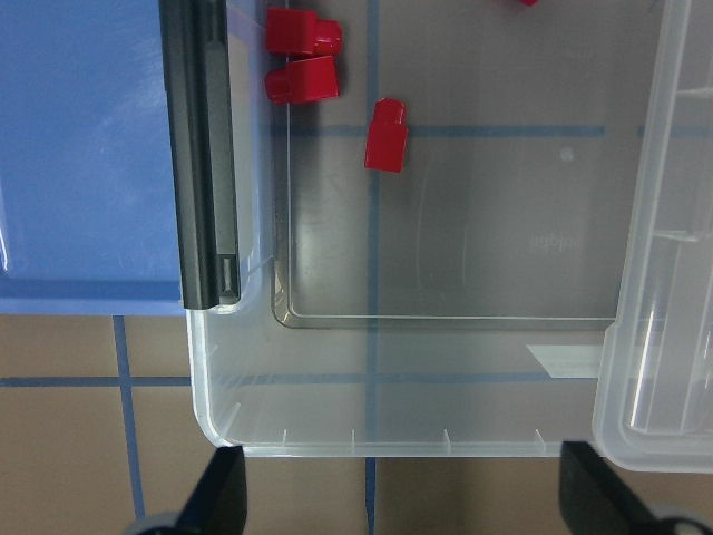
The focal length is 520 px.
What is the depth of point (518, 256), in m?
0.48
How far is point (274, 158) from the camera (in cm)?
45.3
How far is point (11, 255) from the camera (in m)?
0.47
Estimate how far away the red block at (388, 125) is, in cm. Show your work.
Real size ~ 5.8 cm
Opposite edges: (382, 169), (392, 100)
Apparent size = sqrt((392 - 382)**2 + (169 - 100)**2) = 70 px
Depth = focal length * real size / apparent size = 520 * 5.8 / 70 = 43.1 cm
